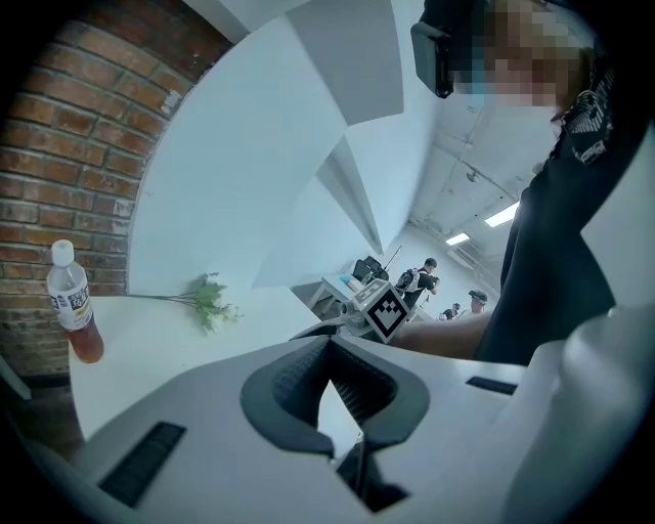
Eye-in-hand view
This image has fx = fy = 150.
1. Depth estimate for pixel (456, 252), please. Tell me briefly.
About 355.0cm.
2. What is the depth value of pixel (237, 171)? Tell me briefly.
Approximately 28.9cm.
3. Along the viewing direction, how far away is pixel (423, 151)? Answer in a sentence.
The depth is 138.3cm.
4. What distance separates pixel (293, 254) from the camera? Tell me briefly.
98.1cm, roughly.
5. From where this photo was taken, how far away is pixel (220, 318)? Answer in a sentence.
The depth is 35.3cm.
